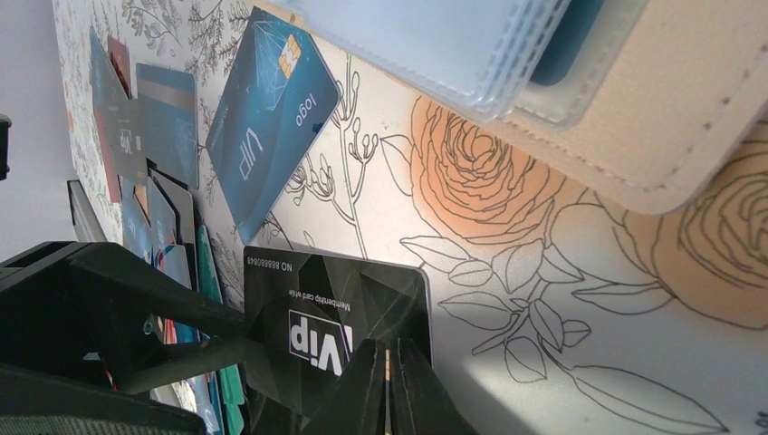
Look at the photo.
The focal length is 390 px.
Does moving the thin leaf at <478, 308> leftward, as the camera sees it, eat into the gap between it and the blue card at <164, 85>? Yes.
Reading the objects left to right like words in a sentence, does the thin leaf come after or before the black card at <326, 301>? After.
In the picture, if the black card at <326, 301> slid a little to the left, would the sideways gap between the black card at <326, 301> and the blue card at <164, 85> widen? No.
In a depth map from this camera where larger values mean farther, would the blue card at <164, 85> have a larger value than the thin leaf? Yes.
